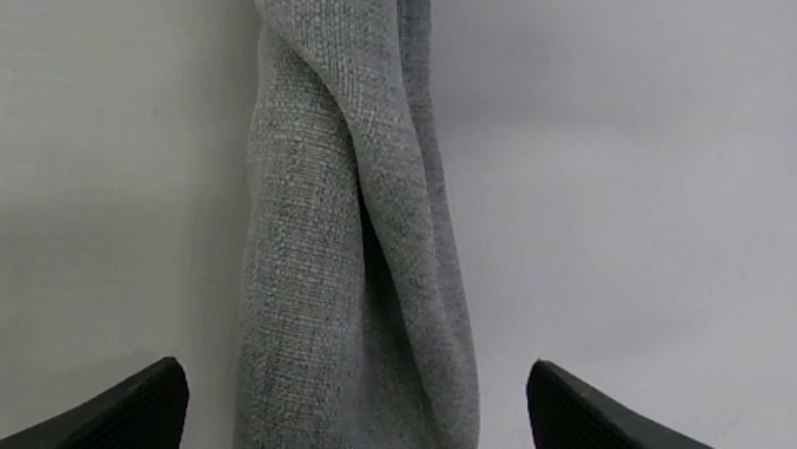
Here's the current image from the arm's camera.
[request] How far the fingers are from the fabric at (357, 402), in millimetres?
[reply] Around 5 millimetres.
